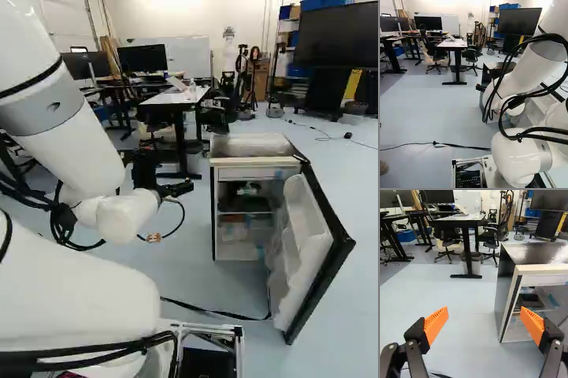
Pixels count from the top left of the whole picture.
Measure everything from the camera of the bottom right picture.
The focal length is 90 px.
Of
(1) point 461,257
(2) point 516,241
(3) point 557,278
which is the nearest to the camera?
(3) point 557,278

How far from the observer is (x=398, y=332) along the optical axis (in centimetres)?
105.8

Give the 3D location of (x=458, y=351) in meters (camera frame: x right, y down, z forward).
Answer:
(-0.136, 0.612, 0.841)

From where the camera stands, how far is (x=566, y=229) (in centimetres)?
317.8

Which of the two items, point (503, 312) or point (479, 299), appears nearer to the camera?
point (503, 312)

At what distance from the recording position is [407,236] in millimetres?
3985

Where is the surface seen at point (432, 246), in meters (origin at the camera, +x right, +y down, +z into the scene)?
(-1.310, -1.197, 3.226)

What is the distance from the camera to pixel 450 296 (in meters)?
1.39

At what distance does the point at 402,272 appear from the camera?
2.08 meters

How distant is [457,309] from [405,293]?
0.92 metres

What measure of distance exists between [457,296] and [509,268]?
1023 millimetres

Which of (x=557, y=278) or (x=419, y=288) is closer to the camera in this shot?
(x=557, y=278)

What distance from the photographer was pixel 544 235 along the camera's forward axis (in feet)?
10.96

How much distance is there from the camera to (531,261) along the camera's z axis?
0.41 meters

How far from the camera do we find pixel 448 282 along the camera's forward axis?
166.3cm

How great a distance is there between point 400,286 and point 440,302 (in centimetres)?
86.1

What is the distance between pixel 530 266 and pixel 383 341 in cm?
146.0

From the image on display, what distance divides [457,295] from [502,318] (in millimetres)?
849

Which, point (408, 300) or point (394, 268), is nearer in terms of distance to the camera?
point (408, 300)

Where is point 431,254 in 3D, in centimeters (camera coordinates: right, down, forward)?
(-114.8, -79.3, 274.5)

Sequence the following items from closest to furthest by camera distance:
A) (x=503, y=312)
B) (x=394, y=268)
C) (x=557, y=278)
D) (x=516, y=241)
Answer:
1. (x=557, y=278)
2. (x=503, y=312)
3. (x=394, y=268)
4. (x=516, y=241)

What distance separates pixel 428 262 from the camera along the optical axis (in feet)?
7.73

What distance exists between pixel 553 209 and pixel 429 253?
13.989 ft
